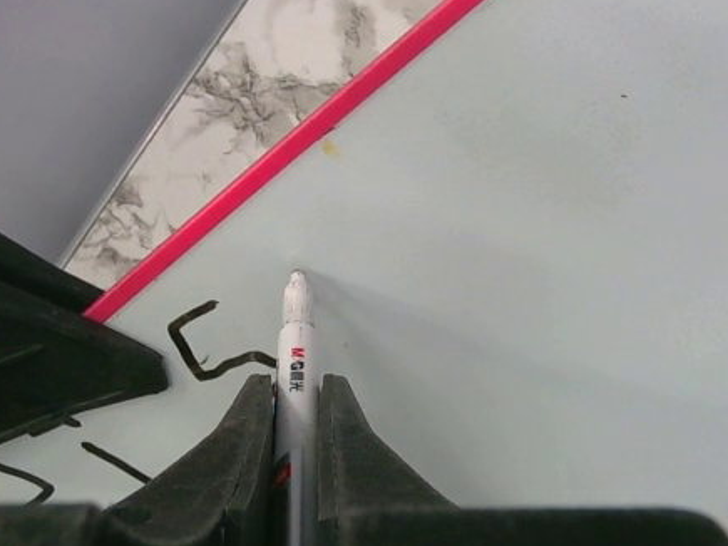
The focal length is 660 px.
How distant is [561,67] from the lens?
17.9 cm

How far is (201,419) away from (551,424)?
0.376 ft

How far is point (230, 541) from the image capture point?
71 mm

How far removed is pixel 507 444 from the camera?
22.0 cm

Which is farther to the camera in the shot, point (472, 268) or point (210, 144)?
point (210, 144)

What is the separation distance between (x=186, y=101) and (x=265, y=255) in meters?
0.435

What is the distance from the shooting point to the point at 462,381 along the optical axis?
0.685ft

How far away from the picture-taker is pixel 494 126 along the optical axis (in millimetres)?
183

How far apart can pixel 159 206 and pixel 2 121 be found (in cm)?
14.3

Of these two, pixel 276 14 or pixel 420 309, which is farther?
pixel 276 14

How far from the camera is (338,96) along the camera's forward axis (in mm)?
177

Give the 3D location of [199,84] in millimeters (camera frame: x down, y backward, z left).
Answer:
(-165, -578, 145)

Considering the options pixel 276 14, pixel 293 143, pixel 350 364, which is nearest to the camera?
pixel 293 143

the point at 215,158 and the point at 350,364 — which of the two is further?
the point at 215,158

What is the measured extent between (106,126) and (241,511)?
0.582m

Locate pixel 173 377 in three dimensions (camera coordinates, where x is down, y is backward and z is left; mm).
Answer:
(32, -198, 59)

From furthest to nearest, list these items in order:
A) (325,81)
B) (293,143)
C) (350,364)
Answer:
(325,81) → (350,364) → (293,143)

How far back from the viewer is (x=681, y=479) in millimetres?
235

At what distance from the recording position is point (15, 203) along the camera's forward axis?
561 mm

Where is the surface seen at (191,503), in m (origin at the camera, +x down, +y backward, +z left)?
(0.028, -0.078, 0.021)

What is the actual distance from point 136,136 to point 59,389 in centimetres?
48.1

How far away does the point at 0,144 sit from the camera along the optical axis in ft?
1.746

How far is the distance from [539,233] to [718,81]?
0.201 ft
